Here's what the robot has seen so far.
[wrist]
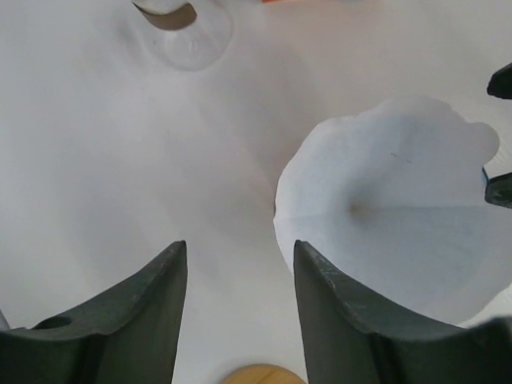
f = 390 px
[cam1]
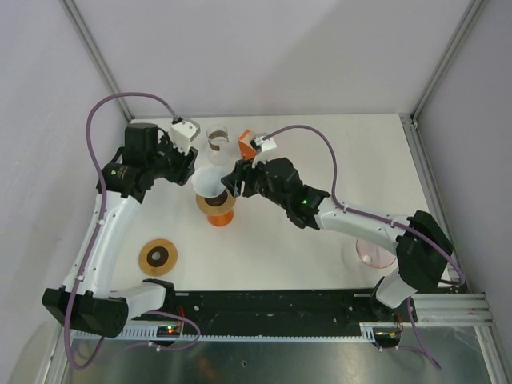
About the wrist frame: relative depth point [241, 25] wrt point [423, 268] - 253 mm.
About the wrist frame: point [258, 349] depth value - 402 mm.
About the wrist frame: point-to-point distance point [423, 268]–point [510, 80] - 91 mm.
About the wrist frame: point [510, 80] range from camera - 172 mm.
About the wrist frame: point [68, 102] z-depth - 452 mm.
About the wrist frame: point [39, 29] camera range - 465 mm.
